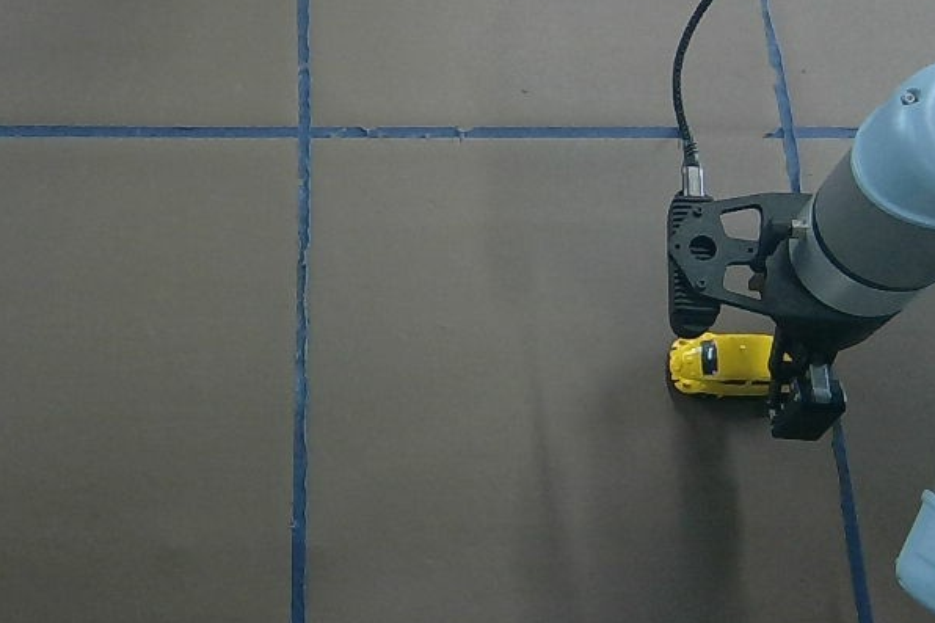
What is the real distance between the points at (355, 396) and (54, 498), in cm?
23.1
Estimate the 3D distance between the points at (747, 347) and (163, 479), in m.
0.428
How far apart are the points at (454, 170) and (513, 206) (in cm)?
5.6
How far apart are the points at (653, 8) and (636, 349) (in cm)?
30.7
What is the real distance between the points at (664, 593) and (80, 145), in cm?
56.0
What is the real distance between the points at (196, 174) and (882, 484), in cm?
56.7
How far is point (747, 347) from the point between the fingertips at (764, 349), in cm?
1.3
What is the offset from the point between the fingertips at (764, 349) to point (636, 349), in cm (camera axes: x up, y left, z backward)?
-0.5, 7.2, -6.6
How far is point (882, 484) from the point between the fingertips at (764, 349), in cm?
14.3
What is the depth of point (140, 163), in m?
0.892
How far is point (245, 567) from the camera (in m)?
0.776
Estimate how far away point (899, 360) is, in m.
0.831
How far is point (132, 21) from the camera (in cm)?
93.5
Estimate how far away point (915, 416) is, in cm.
82.0
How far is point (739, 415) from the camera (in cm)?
81.9
